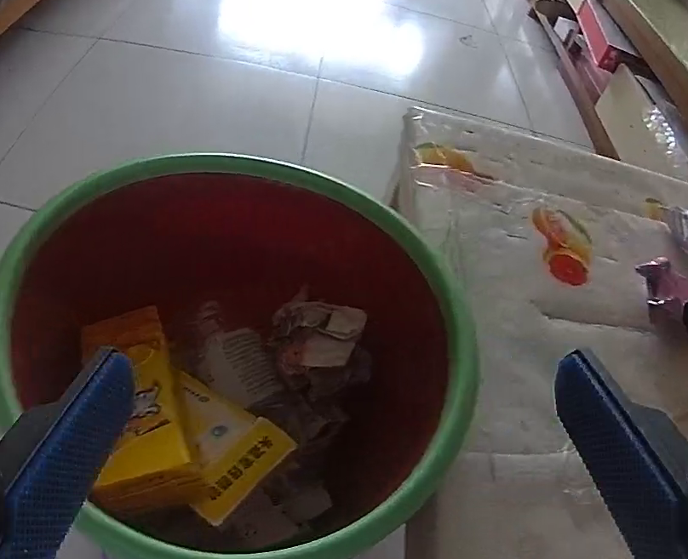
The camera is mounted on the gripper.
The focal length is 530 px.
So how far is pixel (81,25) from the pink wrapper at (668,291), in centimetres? 142.9 cm
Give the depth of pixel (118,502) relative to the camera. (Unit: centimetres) 23.4 cm
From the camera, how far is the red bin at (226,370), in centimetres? 33.4 cm
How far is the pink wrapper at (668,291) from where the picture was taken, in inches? 12.9 in
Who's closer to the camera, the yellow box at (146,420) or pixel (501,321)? The yellow box at (146,420)
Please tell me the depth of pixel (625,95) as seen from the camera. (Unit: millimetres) 1132 mm
